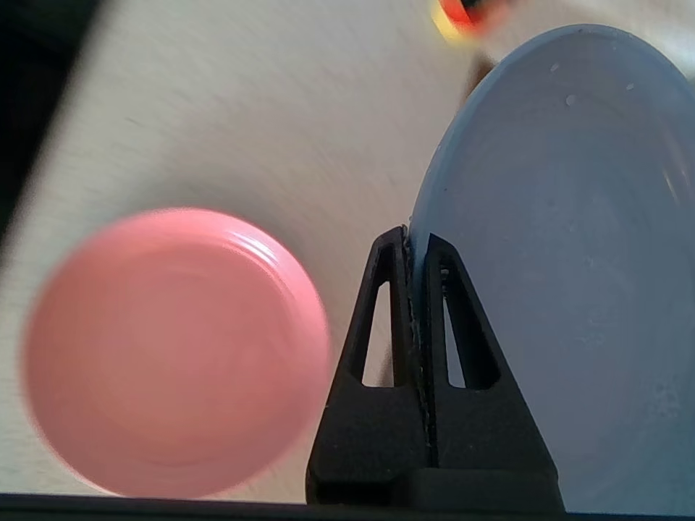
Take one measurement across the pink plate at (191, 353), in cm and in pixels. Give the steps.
Physical span ≈ 20.3 cm
Endpoints: (22, 353), (329, 353)
Apparent span = 329 − 22 = 307 px
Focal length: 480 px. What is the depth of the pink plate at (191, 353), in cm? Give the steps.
Depth = focal length × physical span / apparent span = 480 × 20.3 / 307 = 31.7 cm
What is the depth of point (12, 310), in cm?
32.0
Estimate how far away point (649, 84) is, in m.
0.185
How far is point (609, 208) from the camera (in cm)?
19.5
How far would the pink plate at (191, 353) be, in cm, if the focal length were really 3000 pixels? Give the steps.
Depth = focal length × physical span / apparent span = 3000 × 20.3 / 307 = 198.4 cm
